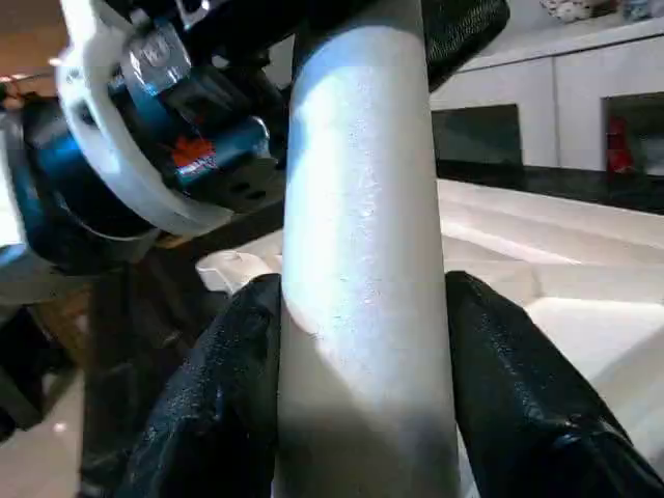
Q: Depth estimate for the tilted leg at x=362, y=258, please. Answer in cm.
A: ~8.6 cm.
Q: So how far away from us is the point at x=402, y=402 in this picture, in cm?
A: ~7.9 cm.
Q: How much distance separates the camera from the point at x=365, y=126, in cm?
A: ~9.7 cm.
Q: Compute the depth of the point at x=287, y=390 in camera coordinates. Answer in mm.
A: ~85 mm.
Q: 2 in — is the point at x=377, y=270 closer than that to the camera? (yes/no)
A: No.
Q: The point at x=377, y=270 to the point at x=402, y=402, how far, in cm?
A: ~2.6 cm.
